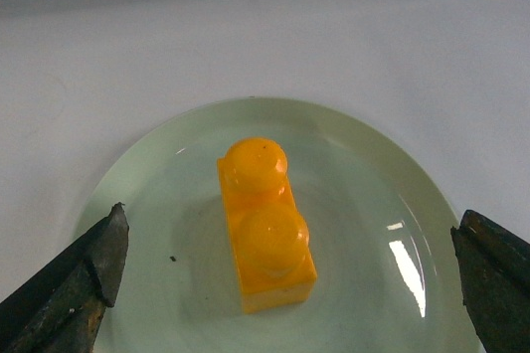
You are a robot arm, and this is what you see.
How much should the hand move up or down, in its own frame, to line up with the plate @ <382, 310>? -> down 0.089 m
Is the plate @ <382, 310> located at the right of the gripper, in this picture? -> yes
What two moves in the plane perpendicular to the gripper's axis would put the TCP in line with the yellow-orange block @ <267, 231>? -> left 0.003 m, down 0.033 m
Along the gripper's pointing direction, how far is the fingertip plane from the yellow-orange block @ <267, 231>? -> 0.036 m
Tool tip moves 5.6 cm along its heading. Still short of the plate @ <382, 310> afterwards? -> no
